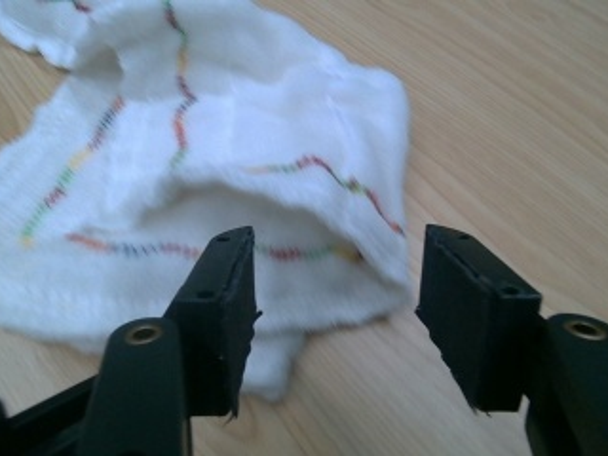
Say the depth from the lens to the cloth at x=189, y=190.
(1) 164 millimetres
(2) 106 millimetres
(1)
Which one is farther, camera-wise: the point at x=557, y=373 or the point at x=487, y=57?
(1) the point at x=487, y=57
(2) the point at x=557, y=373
(1)
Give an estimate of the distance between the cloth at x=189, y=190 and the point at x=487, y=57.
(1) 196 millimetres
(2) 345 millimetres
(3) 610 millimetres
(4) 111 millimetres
(1)
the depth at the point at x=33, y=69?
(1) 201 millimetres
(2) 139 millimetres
(1)
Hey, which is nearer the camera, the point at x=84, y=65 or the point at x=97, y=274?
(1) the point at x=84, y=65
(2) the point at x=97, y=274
(2)
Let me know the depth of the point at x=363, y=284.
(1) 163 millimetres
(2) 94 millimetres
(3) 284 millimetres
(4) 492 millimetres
(1)
